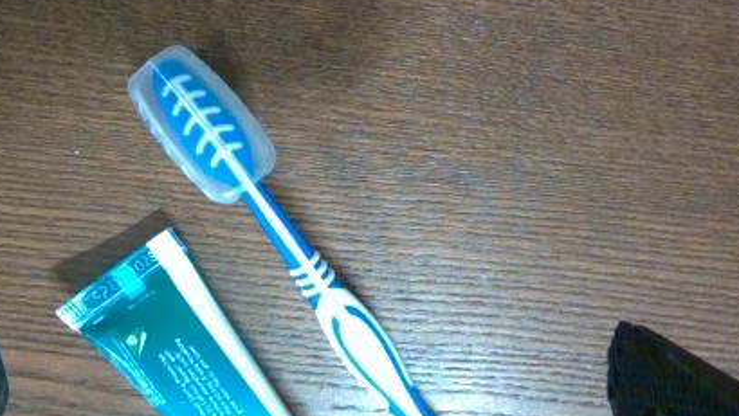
Input: To get the blue-and-white toothbrush located at 204,126 to the teal toothpaste tube located at 148,316, which way does it have to go in the frame: down or up?
Options: down | up
Output: down
Input: Is the teal toothpaste tube located at 148,316 to the right of the tool center point of the end effector?
Options: No | Yes
Output: No
Input: Quick check: is the blue-and-white toothbrush located at 204,126 to the left of the end effector?
Options: No | Yes
Output: Yes
Input: Would a 2 cm forward shift leave the gripper's fingertips short of the blue-and-white toothbrush located at 204,126?
Options: No | Yes
Output: Yes
